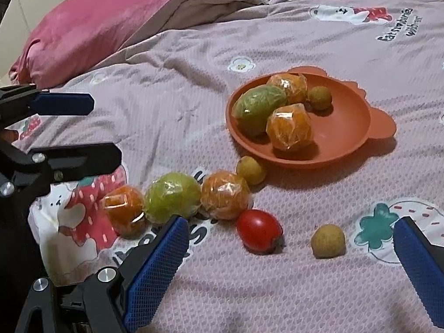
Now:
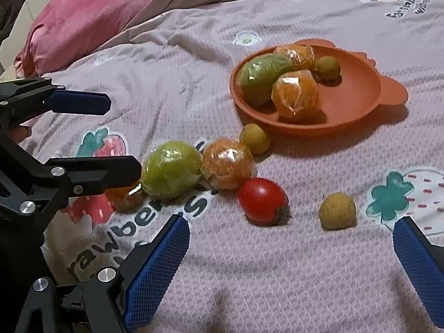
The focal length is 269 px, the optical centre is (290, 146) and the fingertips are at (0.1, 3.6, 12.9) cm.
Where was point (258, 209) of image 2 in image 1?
[255, 239]
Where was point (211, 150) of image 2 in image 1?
[210, 183]
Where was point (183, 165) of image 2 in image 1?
[184, 197]
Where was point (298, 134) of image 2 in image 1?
[291, 168]
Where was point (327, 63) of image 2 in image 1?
[319, 93]
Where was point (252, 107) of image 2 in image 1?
[248, 138]
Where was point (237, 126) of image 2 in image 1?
[234, 156]
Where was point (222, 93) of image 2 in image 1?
[218, 122]
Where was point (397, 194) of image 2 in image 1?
[384, 224]
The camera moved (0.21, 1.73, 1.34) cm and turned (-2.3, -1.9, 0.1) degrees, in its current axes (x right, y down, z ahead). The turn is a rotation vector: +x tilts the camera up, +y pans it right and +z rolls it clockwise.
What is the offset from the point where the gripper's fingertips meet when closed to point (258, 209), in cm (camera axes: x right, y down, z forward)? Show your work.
In image 1: (255, 239)
Lens distortion: too large to triangulate
Estimated depth ≈ 16.6 cm
Right of the camera = (x - centre x) * depth / focal length = (258 - 290) * 16.6 / 269 = -2.0 cm
Down from the camera = (y - centre y) * depth / focal length = (209 - 146) * 16.6 / 269 = 3.9 cm
From the fingertips = (right, down, depth) - fingertips = (-2.0, 3.9, 16.6) - (0.1, 3.6, 12.9) = (-2.1, 0.3, 3.7) cm
Is that point where the fingertips would close? no
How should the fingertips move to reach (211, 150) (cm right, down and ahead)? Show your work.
In image 1: (210, 183)
Lens distortion: small
Corrected for the turn = (210, 183) rotated by (2.3, 1.9, -0.1) degrees = (220, 172)
Shift in y = 172 - 150 = 22 px
Pixels from centre = 172 - 146 = 26 px
Depth = (focal length * move down - pixels from centre * move ahead) / shift = (269 * 1.73 - 26 * 1.34) / 22 = (465.37 - 34.84) / 22 = 430.53 / 22 = 19.6 cm
Right of the camera ≈ -5.9 cm
Down from the camera ≈ 0.3 cm
From the fingertips = (right, down, depth) - fingertips = (-5.9, 0.3, 19.6) - (0.1, 3.6, 12.9) = (-6.0, -3.3, 6.7) cm
Is that point where the fingertips would close? no
